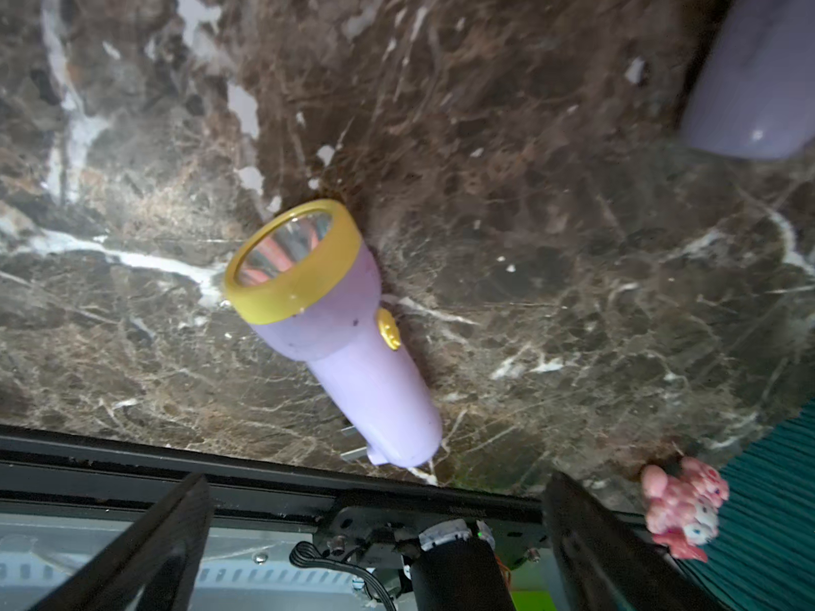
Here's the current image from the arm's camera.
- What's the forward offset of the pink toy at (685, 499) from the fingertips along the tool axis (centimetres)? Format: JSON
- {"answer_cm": 10.2}
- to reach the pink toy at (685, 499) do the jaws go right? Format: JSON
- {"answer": true}
